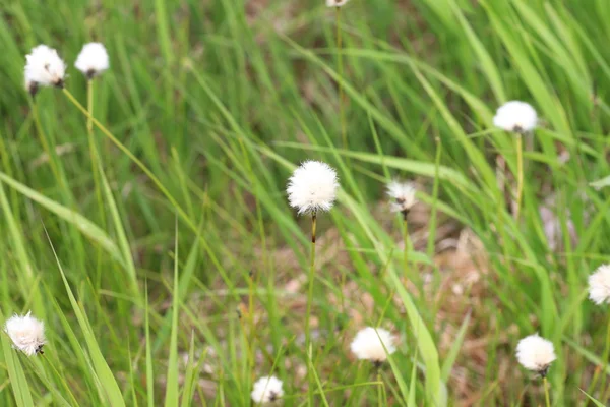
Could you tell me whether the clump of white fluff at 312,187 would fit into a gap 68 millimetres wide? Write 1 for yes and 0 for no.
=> 1
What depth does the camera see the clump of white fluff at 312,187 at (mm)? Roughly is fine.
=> 687 millimetres.
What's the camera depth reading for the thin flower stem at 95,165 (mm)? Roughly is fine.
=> 888 millimetres.
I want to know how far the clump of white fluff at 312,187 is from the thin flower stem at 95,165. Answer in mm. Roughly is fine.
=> 257 millimetres.
